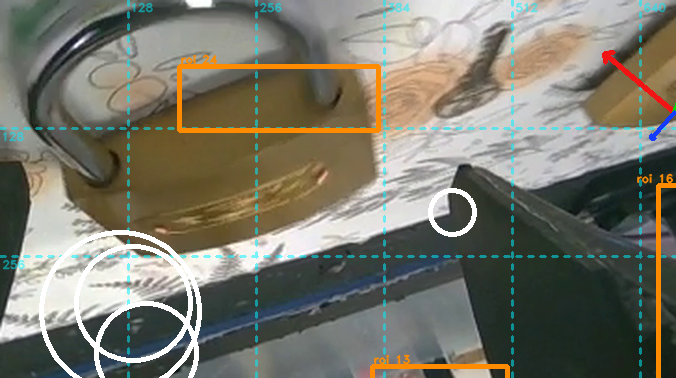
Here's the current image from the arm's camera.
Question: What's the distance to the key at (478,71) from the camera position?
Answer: Approximately 191 mm.

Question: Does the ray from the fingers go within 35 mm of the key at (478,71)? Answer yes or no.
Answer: No.

